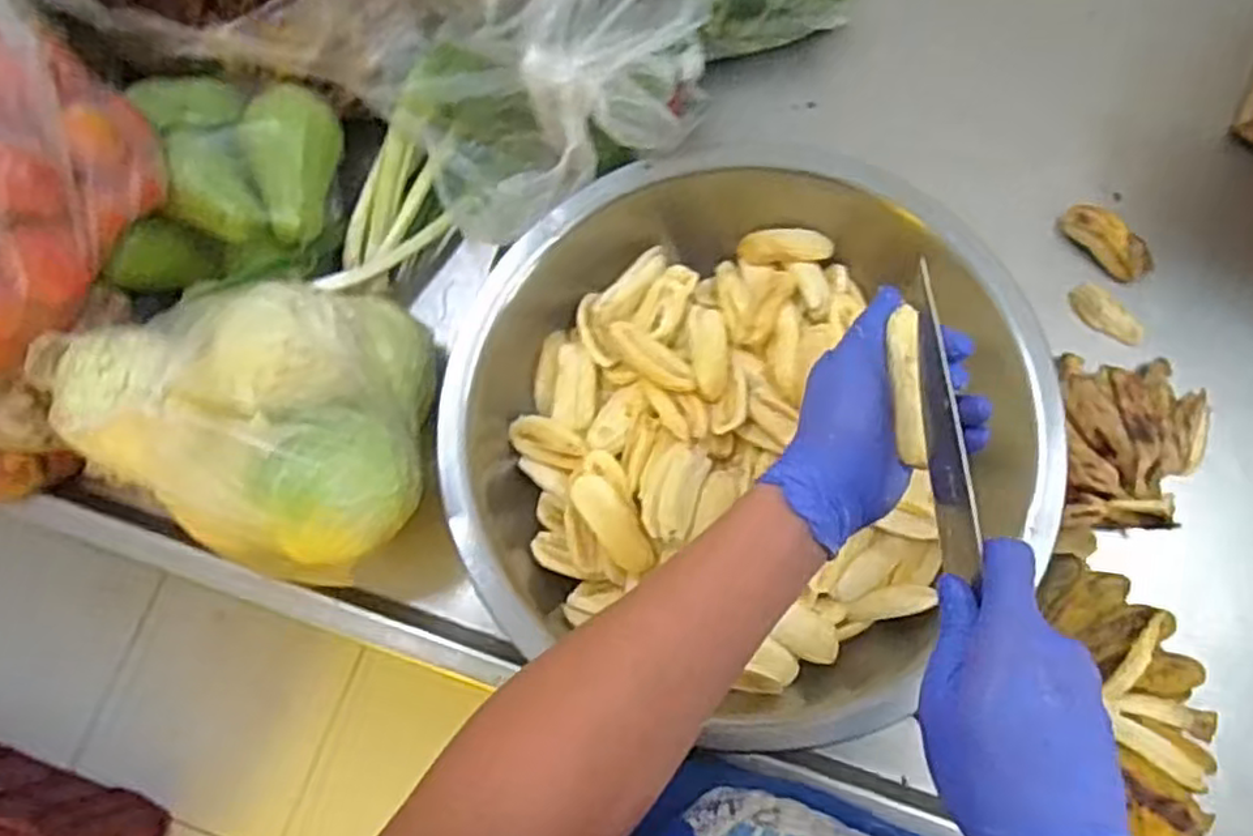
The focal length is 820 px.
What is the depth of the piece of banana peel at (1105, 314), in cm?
76.7
